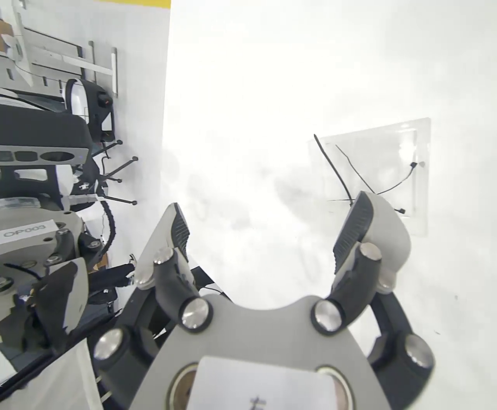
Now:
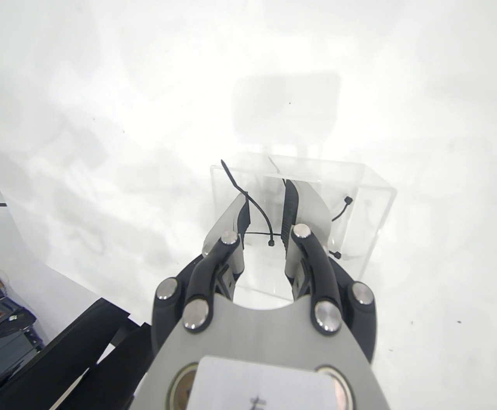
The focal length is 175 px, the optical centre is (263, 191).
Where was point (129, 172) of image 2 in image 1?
[239, 161]
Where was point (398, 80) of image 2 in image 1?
[421, 97]
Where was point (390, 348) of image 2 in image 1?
[434, 331]
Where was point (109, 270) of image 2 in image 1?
[204, 233]
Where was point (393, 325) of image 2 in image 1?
[436, 301]
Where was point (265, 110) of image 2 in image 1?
[331, 121]
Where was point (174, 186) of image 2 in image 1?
[264, 170]
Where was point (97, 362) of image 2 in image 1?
[160, 331]
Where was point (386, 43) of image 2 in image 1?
[411, 78]
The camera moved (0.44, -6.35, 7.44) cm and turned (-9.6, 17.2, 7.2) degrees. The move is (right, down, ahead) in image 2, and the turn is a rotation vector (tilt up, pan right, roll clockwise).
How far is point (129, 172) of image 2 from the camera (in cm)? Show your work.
Match in image 1: (239, 161)
Lens distortion: small
Corrected for the turn = (239, 161) rotated by (9.6, -17.2, -7.2) degrees = (172, 132)
Shift in x = 172 - 129 = 43 px
Pixels from centre = 172 - 263 = -91 px
Depth = (focal length * move right - pixels from centre * move ahead) / shift = (175 * 0.44 - (-91) * 7.44) / 43 = (77 - (-677.04)) / 43 = 754.04 / 43 = 17.5 cm
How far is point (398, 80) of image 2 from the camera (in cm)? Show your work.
Match in image 1: (421, 97)
Lens distortion: small
Corrected for the turn = (421, 97) rotated by (9.6, -17.2, -7.2) degrees = (342, 63)
Shift in x = 342 - 398 = -56 px
Pixels from centre = 342 - 263 = 79 px
Depth = (focal length * move right - pixels from centre * move ahead) / shift = (175 * 0.44 - 79 * 7.44) / (-56) = (77 - 587.76) / (-56) = -510.76 / (-56) = 9.1 cm
